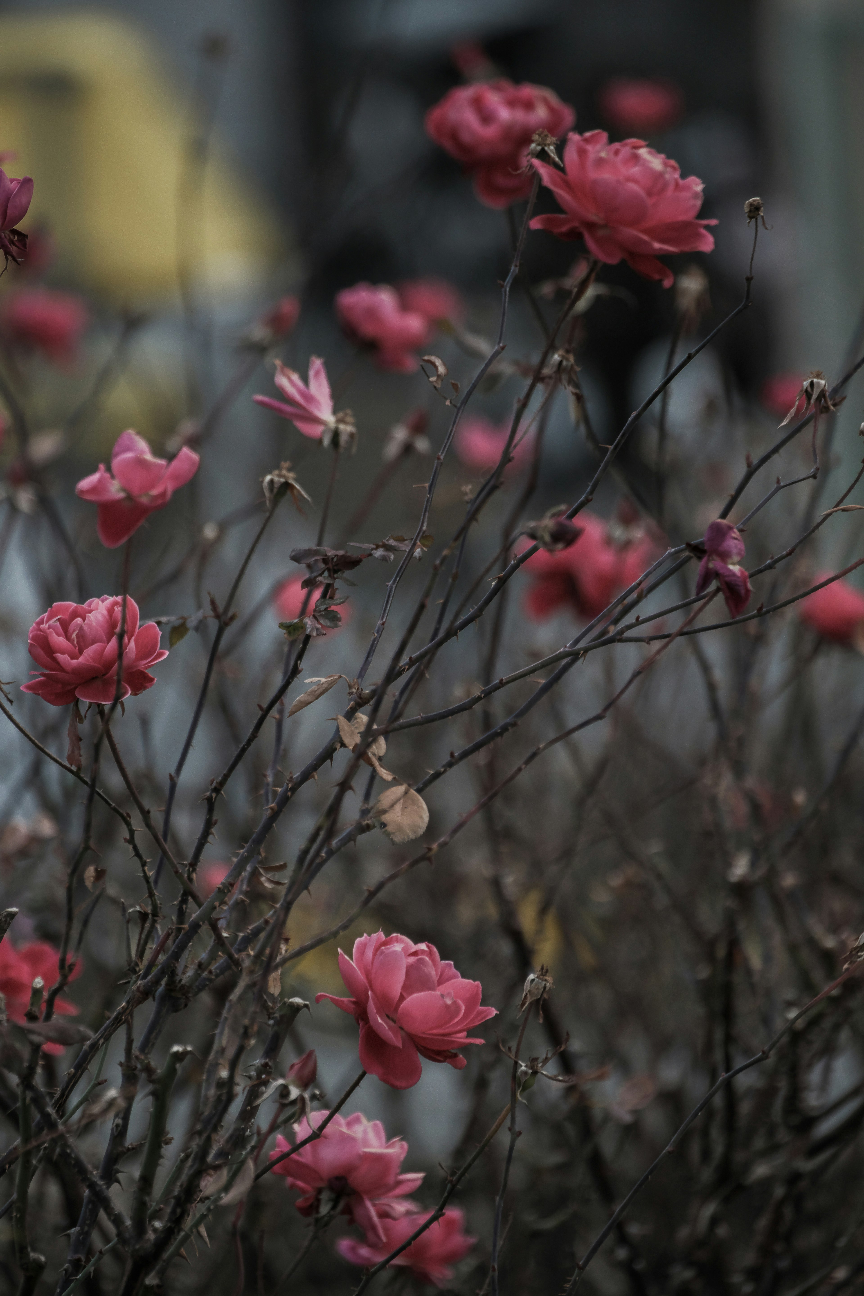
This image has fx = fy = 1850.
How far is the blooming rose located at (624, 204) from where the picture was taken? Answer in a sentence.
Answer:
I'd say 0.644 m.
From the camera, how far is the spot at pixel (410, 1002)? Answer in a sentence.
Answer:
Its depth is about 0.593 m.
Could you tell me how far apart the blooming rose located at (624, 204) and the spot at pixel (483, 145) really are? Tell me briefly.
Answer:
About 0.107 m.
